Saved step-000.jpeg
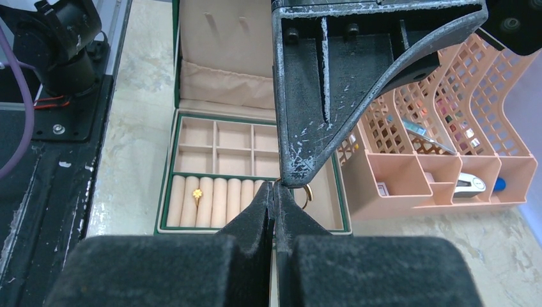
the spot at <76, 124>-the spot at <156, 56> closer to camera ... The spot at <76, 124>.
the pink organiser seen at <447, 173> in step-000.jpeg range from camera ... 42.3 cm.
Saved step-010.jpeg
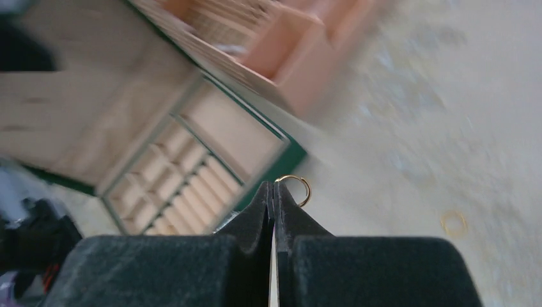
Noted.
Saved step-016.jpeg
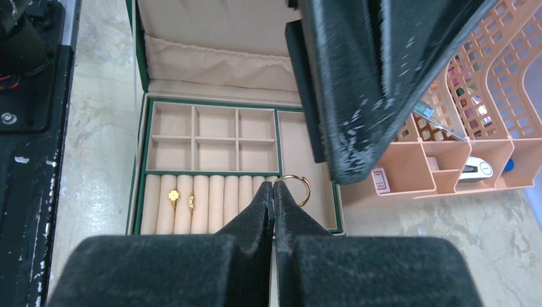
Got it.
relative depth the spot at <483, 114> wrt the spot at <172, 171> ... 14.2 cm.
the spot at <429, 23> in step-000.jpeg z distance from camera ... 13.3 cm.
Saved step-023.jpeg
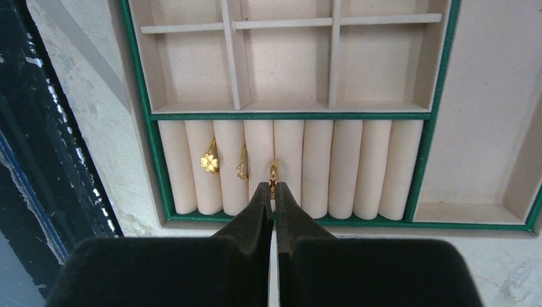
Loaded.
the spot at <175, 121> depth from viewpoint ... 15.0 cm.
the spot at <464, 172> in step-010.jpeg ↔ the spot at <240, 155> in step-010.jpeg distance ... 23.8 cm.
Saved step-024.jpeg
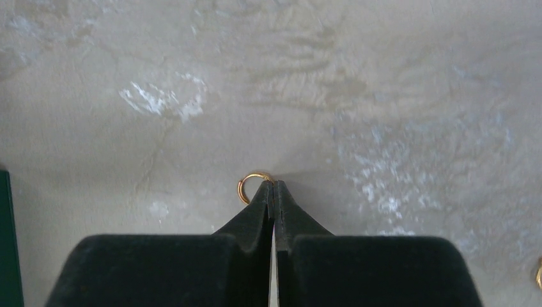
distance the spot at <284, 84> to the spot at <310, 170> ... 4.7 cm.
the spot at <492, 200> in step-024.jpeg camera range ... 14.6 cm.
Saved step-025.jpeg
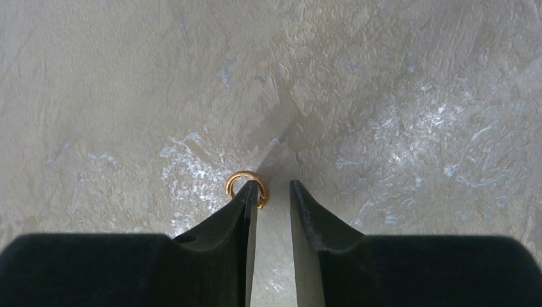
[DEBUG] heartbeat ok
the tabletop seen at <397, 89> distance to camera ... 13.4 cm.
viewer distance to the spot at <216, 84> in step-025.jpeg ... 14.5 cm.
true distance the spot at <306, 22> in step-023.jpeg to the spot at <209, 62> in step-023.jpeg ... 5.7 cm.
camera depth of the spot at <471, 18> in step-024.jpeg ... 12.6 cm.
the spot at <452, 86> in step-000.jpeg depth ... 51.2 cm.
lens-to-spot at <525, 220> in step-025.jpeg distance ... 14.1 cm.
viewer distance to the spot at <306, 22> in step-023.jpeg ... 12.5 cm.
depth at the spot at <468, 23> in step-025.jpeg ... 12.3 cm.
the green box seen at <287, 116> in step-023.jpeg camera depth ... 14.1 cm.
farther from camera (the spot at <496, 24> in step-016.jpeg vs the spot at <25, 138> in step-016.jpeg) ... The spot at <496, 24> in step-016.jpeg.
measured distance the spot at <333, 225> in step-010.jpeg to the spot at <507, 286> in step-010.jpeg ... 16.0 cm.
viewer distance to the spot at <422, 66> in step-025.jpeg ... 13.0 cm.
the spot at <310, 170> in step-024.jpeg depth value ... 15.0 cm.
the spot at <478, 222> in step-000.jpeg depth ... 47.2 cm.
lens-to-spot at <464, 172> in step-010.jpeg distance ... 27.7 cm.
